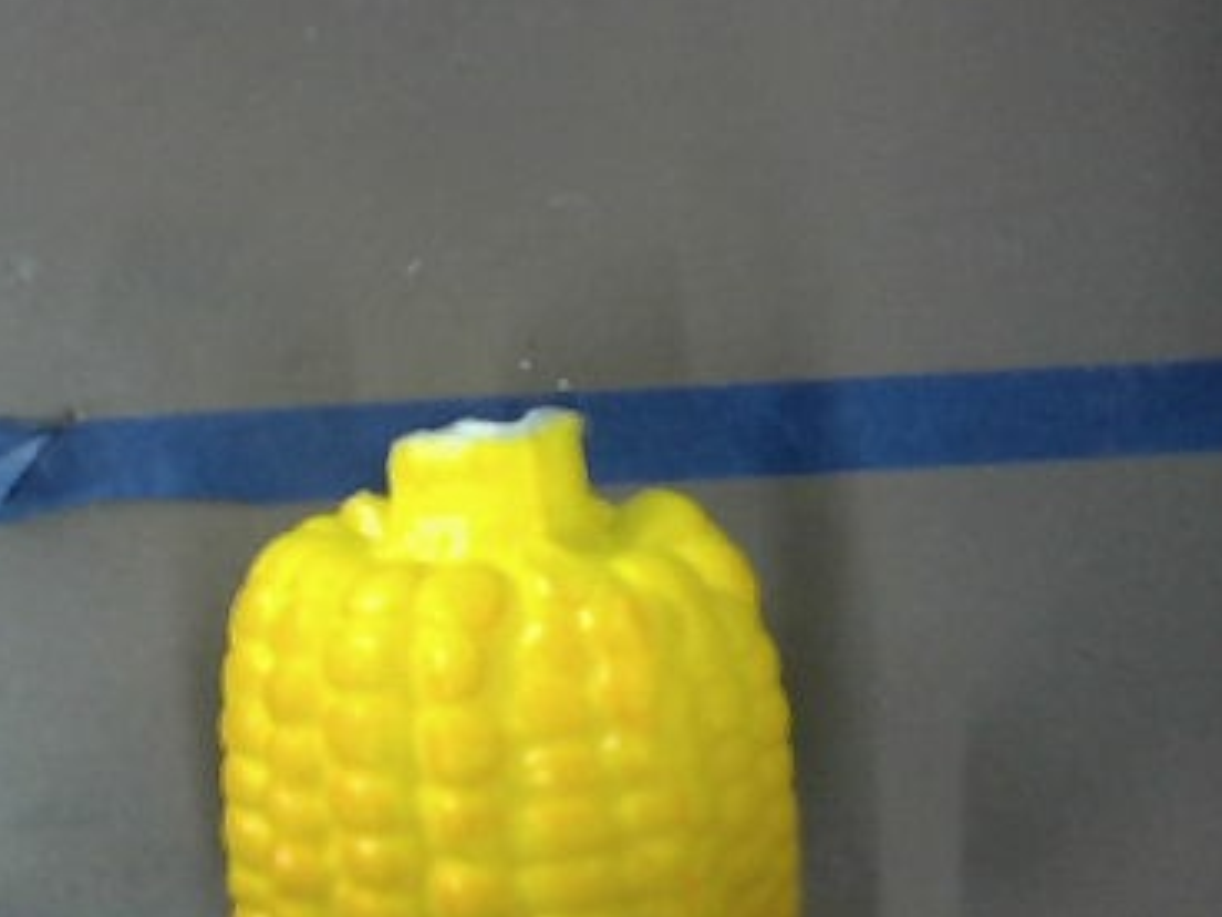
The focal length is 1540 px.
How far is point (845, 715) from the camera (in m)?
0.163
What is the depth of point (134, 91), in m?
0.153
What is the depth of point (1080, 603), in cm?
16.3
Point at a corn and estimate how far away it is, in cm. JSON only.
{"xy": [516, 848], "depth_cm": 12.0}
